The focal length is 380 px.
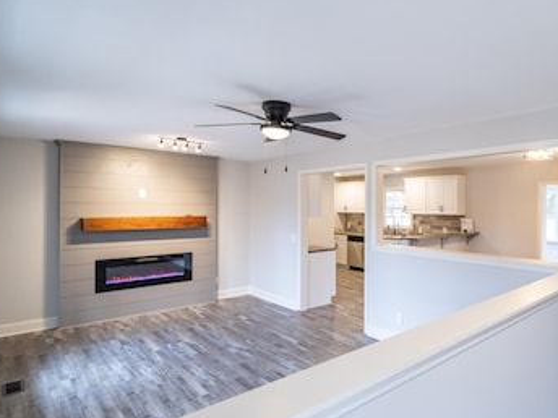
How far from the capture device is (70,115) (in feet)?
14.0

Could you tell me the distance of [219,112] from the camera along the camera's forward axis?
3.74 m

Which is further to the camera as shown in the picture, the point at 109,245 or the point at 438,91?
the point at 109,245

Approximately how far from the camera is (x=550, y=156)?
4508mm

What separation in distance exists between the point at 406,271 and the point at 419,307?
0.43 meters

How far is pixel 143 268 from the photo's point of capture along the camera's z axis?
6.45 m

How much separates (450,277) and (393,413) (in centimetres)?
305

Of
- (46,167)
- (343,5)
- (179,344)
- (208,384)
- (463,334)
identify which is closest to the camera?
(463,334)

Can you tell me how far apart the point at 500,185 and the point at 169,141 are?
18.3 ft

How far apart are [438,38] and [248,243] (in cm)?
585

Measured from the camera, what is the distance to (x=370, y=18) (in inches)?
68.7

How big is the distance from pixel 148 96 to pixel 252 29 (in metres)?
1.58

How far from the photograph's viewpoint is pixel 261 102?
322 centimetres

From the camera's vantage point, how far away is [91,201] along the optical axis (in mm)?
6108

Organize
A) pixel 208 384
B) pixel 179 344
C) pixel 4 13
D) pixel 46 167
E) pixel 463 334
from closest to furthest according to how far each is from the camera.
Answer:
1. pixel 463 334
2. pixel 4 13
3. pixel 208 384
4. pixel 179 344
5. pixel 46 167

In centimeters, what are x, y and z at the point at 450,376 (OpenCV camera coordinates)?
(62, 60, 127)

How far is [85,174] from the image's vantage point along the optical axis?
238 inches

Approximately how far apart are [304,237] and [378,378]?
200 inches

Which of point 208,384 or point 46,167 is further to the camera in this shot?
point 46,167

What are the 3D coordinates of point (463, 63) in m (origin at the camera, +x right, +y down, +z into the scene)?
(1.15, -0.89, 2.15)

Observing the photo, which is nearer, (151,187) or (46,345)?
(46,345)

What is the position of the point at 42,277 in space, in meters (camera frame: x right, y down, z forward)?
(-2.97, 0.92, 6.00)

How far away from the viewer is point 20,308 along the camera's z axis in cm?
587
